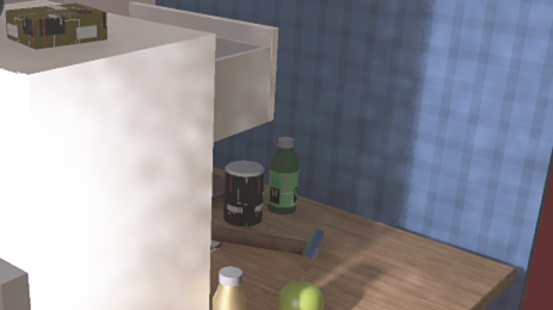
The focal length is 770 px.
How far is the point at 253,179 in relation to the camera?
1.409m

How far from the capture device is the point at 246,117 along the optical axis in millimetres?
1021

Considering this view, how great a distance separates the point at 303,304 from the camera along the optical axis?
1.113m

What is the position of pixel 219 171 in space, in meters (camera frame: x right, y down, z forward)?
(-0.127, 0.036, 1.706)

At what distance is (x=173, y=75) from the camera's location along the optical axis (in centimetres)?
84.8

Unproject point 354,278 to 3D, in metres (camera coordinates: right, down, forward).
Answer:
(0.128, 0.205, 1.289)

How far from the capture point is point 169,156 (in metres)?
0.875

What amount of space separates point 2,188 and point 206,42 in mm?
280

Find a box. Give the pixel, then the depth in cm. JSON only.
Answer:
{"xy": [56, 25], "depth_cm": 79.1}

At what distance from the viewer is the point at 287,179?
148.4 cm

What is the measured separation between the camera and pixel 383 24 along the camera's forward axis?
1.425 m

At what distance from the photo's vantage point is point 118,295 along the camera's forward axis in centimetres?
86.2
